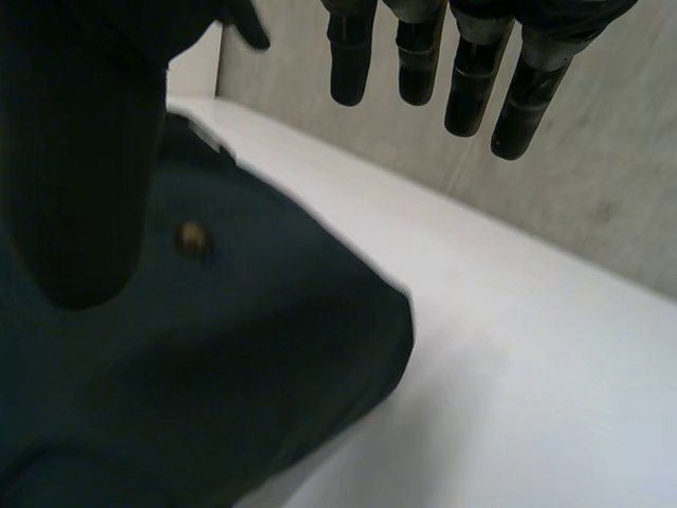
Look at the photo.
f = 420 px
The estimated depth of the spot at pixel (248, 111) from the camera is 34.0 in.
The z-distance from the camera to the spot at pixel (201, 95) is 35.2 in.
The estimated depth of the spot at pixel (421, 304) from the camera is 14.5 in.
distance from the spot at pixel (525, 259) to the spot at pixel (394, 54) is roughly 15.3 in
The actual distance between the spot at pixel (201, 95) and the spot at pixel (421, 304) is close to 29.3 in.
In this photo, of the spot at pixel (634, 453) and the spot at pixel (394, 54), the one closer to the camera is the spot at pixel (634, 453).
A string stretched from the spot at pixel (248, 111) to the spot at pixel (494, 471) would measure 31.6 in.
